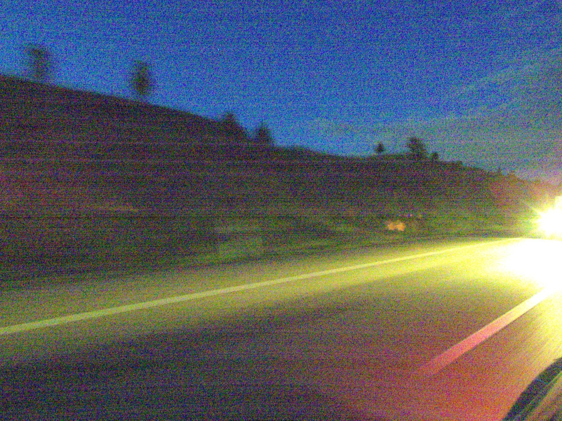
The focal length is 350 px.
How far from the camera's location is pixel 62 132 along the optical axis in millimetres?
15926

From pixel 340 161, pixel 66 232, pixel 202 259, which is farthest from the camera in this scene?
pixel 340 161

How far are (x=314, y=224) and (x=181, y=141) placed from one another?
988cm

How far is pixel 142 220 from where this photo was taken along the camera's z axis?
529 inches

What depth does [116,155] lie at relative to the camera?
1717 cm

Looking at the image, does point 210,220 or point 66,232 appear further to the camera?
point 210,220

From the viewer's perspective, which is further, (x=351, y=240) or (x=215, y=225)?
(x=351, y=240)

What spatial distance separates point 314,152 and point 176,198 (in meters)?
17.2

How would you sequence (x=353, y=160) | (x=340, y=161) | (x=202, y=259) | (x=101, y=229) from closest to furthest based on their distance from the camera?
(x=202, y=259)
(x=101, y=229)
(x=340, y=161)
(x=353, y=160)

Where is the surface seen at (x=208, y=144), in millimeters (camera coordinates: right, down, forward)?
(-4887, -4285, 23270)

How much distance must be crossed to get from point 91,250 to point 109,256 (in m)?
0.68

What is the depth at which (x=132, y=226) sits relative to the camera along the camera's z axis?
12.8 metres

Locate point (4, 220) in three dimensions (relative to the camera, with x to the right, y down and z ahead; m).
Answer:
(-8.70, 0.30, 10.57)

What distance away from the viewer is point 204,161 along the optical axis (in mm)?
20833

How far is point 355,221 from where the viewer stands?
862 inches

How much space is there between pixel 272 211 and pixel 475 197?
34.2 meters

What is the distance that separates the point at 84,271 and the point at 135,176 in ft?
24.9

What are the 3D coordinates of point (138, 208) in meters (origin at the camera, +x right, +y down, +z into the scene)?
(-5.79, -0.06, 13.92)

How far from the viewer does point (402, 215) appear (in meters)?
26.1

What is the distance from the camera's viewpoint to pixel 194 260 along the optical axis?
986 centimetres

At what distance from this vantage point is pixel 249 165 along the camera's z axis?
2320 cm

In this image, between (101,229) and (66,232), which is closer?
(66,232)

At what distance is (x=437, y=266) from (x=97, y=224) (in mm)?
10960
